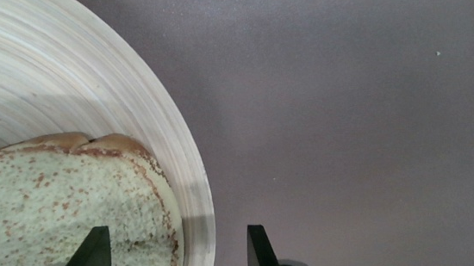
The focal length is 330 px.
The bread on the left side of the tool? yes
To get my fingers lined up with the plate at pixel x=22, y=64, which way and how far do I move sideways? left 71 mm
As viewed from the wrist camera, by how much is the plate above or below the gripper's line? up 85 mm
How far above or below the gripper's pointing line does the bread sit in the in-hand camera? up 18 mm
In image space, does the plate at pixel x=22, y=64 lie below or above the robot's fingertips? above
